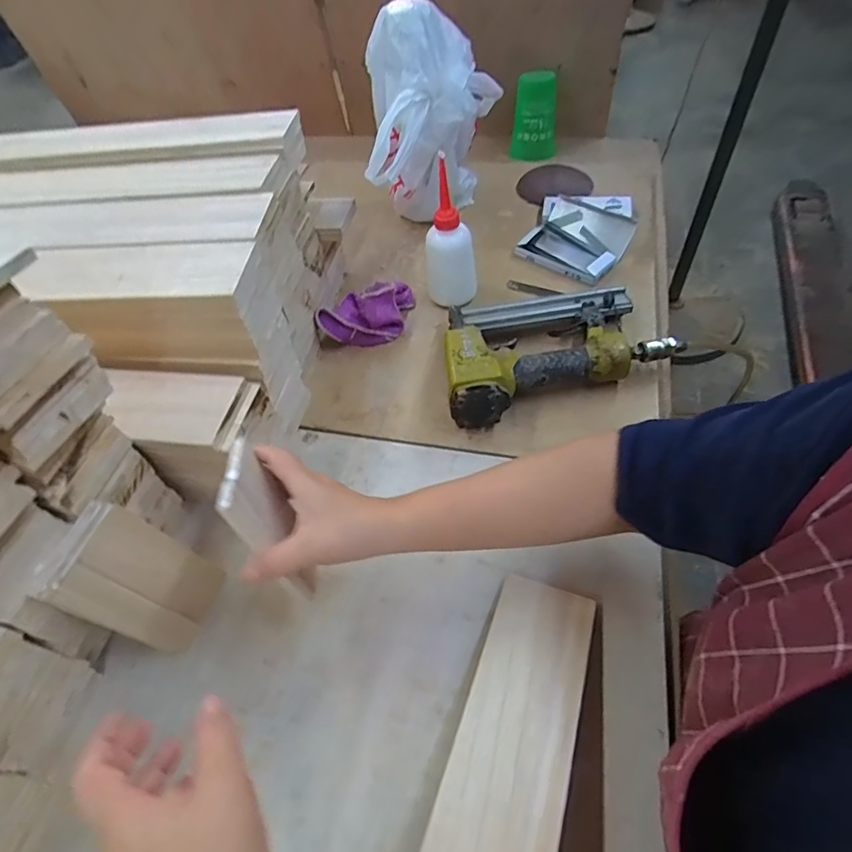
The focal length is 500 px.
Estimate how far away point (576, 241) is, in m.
0.680
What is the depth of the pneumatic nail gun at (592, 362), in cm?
56.6
